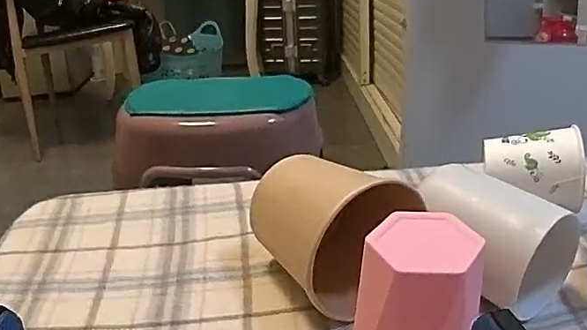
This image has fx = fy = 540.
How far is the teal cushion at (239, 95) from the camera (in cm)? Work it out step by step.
True span ≈ 30.8 cm
Edge pixels: (125, 100), (311, 92)
Span in pixels = √((311 − 125)² + (100 − 92)²) = 186 px
Distance = focal length × true span / span in pixels = 540 × 30.8 / 186 = 89.4 cm
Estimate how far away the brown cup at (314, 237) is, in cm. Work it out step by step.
True span ≈ 6.9 cm
Edge pixels: (290, 274), (358, 171)
Span in pixels = √((358 − 290)² + (274 − 171)²) = 123 px
Distance = focal length × true span / span in pixels = 540 × 6.9 / 123 = 30.3 cm
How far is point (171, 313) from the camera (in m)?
0.330
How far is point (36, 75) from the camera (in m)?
2.301
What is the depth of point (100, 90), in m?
2.610
